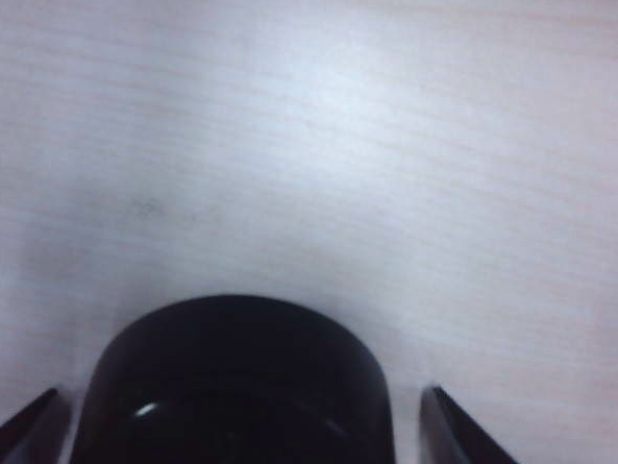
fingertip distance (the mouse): 1.0 in
